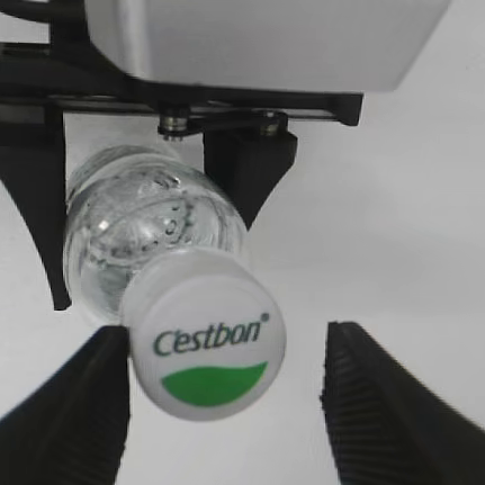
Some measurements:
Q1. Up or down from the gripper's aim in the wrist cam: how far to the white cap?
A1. Up 1.7 cm

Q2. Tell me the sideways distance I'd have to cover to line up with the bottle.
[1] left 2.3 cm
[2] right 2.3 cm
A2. [1]

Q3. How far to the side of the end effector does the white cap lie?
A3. Left 0.5 cm

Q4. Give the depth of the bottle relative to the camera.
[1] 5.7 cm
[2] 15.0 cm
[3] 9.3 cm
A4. [2]

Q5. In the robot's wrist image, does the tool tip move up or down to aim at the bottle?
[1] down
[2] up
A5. [2]

